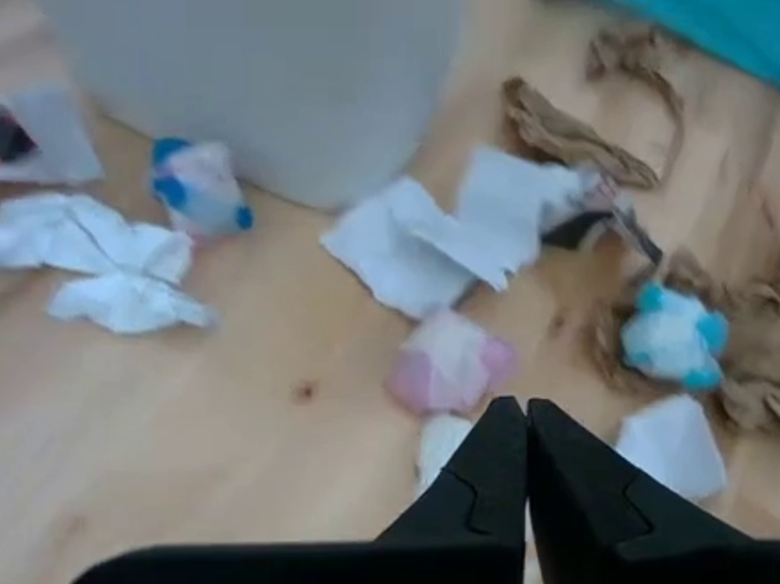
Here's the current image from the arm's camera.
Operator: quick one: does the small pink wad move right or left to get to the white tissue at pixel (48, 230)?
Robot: left
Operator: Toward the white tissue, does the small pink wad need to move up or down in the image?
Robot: up
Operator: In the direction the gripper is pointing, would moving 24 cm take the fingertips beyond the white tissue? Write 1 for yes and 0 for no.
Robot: 1
